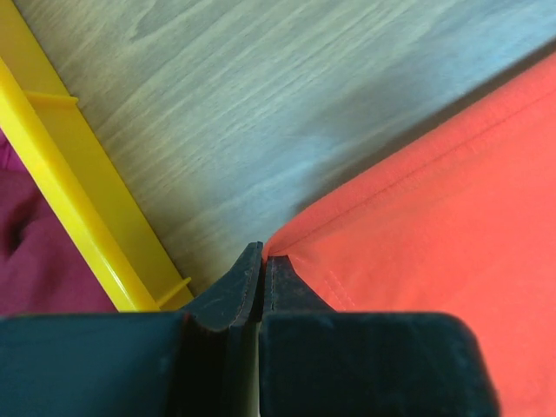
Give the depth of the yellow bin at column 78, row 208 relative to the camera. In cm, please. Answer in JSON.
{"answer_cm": 15.2}

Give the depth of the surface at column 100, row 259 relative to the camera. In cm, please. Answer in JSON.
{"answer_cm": 15.3}

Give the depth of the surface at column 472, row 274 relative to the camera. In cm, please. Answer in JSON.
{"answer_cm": 17.0}

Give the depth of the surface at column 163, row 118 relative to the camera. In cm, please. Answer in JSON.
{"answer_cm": 19.9}

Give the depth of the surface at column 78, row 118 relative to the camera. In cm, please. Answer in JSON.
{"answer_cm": 20.1}

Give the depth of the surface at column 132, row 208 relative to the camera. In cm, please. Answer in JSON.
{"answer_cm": 20.5}

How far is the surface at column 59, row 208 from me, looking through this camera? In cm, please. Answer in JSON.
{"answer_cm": 15.1}

